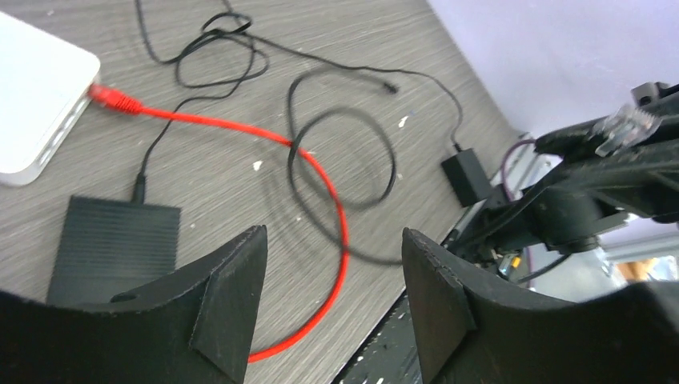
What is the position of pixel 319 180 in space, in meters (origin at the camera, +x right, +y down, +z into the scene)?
(-0.021, -0.014, 0.357)

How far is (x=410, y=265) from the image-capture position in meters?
0.127

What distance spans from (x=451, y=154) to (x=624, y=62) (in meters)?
0.328

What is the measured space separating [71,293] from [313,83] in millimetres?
304

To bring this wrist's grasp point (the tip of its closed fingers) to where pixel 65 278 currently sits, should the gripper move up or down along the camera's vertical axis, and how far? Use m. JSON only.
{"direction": "down", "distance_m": 0.031}

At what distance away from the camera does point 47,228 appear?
0.221 meters

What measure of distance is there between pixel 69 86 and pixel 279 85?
0.625 feet

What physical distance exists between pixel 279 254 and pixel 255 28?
253 millimetres

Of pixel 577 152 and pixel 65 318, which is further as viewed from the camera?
pixel 577 152

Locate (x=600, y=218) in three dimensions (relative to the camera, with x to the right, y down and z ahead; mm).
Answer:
(279, 26, 364)

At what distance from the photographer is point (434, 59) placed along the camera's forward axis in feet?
1.924

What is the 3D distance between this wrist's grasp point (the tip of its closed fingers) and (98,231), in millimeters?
161

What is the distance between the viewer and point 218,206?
0.289 meters

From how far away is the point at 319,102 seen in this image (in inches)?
15.69

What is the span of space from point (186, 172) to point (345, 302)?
7.18 inches

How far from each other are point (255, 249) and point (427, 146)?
0.398 metres

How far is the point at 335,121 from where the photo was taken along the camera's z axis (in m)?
0.401

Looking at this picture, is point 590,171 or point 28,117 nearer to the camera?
point 590,171

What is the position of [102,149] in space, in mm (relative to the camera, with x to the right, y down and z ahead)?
(-176, -34, 255)

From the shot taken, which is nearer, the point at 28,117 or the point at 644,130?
the point at 644,130

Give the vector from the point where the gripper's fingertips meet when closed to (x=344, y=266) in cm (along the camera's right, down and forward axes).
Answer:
(0.8, 5.2, 18.3)

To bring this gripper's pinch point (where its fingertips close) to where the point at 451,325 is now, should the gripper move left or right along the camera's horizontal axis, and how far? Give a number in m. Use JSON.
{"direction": "right", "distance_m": 0.030}

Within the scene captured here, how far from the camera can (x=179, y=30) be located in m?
0.328

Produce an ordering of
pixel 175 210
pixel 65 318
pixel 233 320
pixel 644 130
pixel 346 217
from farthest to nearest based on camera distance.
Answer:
pixel 346 217, pixel 175 210, pixel 644 130, pixel 233 320, pixel 65 318

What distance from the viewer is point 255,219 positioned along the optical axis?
30.3cm

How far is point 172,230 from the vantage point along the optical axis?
23.8cm

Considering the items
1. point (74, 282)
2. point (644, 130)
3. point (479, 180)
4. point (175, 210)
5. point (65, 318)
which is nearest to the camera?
point (65, 318)
